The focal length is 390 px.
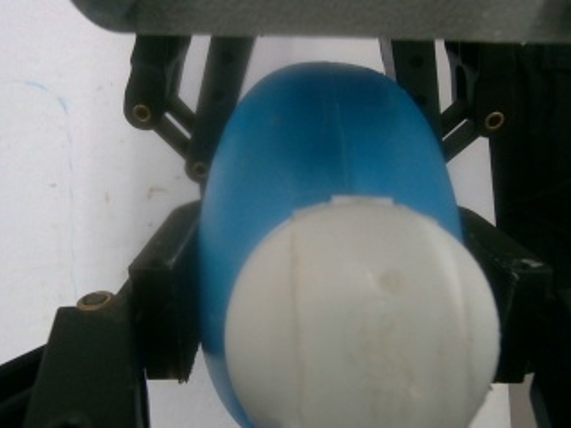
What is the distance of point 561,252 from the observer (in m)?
0.395

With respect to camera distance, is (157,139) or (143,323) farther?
(157,139)

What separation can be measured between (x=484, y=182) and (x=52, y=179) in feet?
0.991

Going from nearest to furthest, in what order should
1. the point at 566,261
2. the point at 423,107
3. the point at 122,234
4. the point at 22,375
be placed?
the point at 22,375 < the point at 423,107 < the point at 122,234 < the point at 566,261

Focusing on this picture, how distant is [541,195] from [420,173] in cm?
40.6

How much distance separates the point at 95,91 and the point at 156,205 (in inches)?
3.65

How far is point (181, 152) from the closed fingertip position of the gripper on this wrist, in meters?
0.048

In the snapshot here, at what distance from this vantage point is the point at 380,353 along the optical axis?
0.183ft

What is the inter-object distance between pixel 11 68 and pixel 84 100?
57 mm

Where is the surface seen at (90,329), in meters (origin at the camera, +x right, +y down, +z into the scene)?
(-0.033, 0.019, 0.064)

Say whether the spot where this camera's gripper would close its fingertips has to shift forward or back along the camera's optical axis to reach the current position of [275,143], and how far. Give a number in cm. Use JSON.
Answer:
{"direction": "back", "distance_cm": 3.9}

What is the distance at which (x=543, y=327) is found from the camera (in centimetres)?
7.3

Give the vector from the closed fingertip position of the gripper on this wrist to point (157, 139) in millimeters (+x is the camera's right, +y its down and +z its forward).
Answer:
(-99, -58, 157)

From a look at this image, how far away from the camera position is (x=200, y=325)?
8.2 centimetres

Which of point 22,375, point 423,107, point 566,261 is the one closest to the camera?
point 22,375

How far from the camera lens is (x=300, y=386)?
5.6cm

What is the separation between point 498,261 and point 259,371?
51 mm

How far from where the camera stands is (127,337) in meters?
0.062

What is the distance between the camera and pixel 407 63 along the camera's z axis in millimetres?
90

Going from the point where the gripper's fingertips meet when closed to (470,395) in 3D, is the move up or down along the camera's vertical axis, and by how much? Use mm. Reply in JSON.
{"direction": "down", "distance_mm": 20}

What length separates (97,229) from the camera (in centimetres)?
26.5

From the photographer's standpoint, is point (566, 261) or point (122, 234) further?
point (566, 261)

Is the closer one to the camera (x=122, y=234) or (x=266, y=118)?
(x=266, y=118)

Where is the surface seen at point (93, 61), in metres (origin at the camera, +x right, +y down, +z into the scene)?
(-0.137, -0.109, 0.272)

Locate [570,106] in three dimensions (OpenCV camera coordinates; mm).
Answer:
(271, -103, 368)

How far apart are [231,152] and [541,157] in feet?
1.343

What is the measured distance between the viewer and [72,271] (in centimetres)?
26.3
